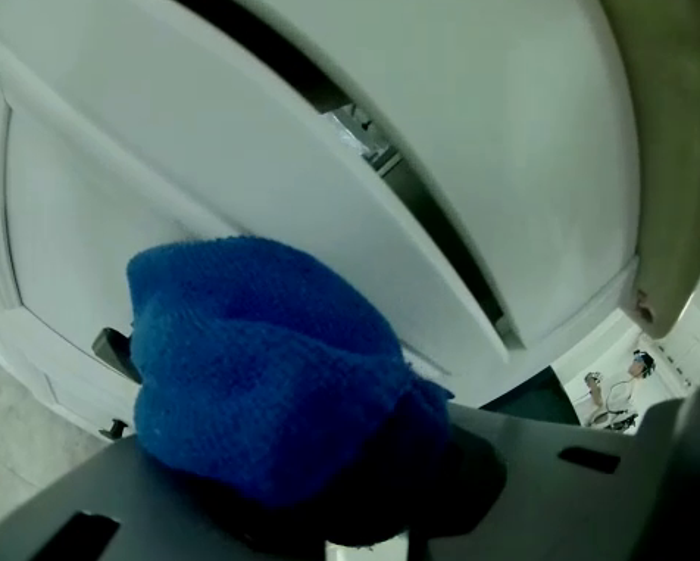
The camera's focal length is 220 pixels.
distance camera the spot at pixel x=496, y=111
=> about 4 cm
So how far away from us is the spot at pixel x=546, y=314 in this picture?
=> about 9 cm
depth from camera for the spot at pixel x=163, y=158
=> about 4 cm
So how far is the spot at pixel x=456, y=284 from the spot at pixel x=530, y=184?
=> about 4 cm
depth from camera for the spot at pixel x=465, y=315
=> about 8 cm
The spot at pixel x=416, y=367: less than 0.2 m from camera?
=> yep
